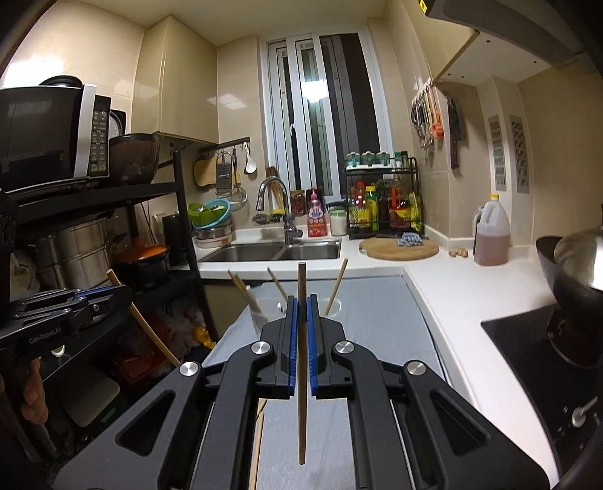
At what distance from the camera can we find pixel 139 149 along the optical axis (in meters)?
0.587

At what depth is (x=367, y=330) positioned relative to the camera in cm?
50.6

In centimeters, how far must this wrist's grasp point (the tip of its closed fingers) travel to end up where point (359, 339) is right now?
41.1

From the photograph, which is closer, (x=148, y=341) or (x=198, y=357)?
(x=148, y=341)

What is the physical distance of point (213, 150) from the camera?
1.369 metres

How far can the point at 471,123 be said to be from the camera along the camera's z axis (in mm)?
640

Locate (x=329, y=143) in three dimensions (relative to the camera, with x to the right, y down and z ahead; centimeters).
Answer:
(17.4, -63.7, 132.6)

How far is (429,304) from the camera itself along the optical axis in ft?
1.575

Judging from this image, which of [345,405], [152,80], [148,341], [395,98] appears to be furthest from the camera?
[395,98]

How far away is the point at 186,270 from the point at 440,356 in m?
0.956

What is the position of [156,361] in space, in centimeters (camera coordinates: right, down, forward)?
(-54.6, 43.2, 66.8)

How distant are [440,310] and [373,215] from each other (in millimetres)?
766

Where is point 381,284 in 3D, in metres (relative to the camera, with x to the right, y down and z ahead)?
(0.263, 0.123, 0.719)

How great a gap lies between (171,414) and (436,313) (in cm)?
52.9

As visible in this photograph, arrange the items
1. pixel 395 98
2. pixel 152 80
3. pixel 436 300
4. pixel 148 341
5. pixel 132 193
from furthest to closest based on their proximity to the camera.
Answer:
pixel 395 98 → pixel 152 80 → pixel 148 341 → pixel 132 193 → pixel 436 300

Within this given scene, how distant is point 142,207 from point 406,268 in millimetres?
1171

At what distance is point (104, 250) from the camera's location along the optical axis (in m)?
0.522

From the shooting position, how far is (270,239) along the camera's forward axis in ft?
4.593

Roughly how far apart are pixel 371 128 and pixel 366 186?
39.7 centimetres

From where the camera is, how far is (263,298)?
73.7 centimetres

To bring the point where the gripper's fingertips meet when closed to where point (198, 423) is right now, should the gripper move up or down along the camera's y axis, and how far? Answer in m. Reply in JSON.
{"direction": "down", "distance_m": 0.020}

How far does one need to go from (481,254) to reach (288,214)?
0.946 meters

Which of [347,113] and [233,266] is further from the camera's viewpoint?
[347,113]

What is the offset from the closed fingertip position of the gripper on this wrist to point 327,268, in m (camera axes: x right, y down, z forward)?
(0.090, 0.040, 0.683)

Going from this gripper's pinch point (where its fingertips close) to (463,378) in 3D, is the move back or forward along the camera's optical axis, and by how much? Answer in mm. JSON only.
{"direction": "forward", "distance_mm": 118}

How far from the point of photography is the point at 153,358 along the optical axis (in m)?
0.669
